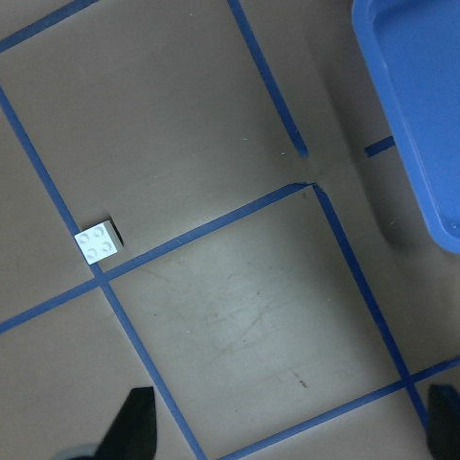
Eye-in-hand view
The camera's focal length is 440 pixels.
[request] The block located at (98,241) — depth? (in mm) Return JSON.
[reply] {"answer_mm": 449}
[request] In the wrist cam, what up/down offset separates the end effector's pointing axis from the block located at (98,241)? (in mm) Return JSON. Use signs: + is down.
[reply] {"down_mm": -16}
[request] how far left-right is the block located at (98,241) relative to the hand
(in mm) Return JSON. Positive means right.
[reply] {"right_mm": -176}
